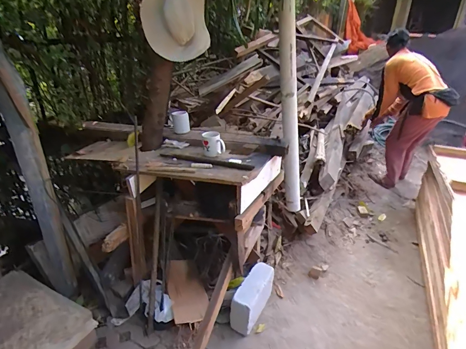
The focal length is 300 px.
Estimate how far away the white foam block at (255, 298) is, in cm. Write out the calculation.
Endpoints: (269, 265), (233, 330)
Physical size: about 35.5 cm
Apparent size = sqrt((269 - 233)^2 + (330 - 265)^2) = 74 px
Depth = focal length * physical size / apparent size = 300 * 35.5 / 74 = 143.9 cm
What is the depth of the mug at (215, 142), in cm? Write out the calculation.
Endpoints: (213, 131), (213, 157)
Physical size: about 11.9 cm
Apparent size = 157 - 131 = 26 px
Depth = focal length * physical size / apparent size = 300 * 11.9 / 26 = 137.3 cm
